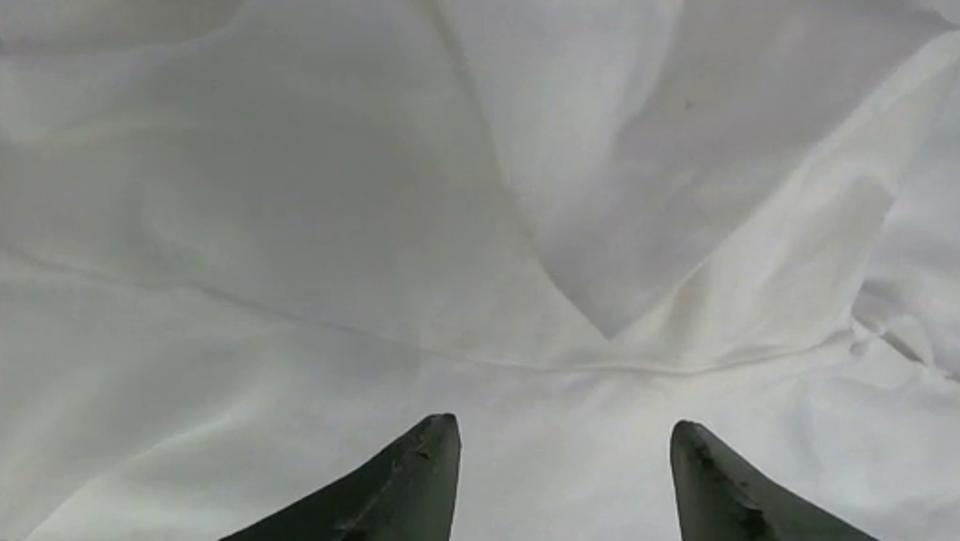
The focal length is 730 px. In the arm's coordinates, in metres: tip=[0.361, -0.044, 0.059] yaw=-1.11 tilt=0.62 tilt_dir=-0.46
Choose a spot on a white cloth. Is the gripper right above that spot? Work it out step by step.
White cloth: at (343, 161)
Spot straight below the gripper: (486, 352)
Error right in the image ≈ -0.027 m
Error up in the image ≈ 0.049 m
Image right, in the arm's axes = (cos(yaw), sin(yaw)) = (cos(-1.11), sin(-1.11)) = (0.445, -0.896)
Image up, in the arm's axes = (-sin(yaw), cos(yaw)) = (0.896, 0.445)
Move = error right × image right + error up × image up = -0.027 × (0.445, -0.896) + 0.049 × (0.896, 0.445) = (0.032, 0.046) m
Goal = tip + move = (0.361, -0.044) + (0.032, 0.046) = (0.393, 0.002) m
Distance to move = √(0.032² + 0.046²) = 0.056 m
Lined up (within 0.02 m)? 0.056 ≥ 0.02, so no
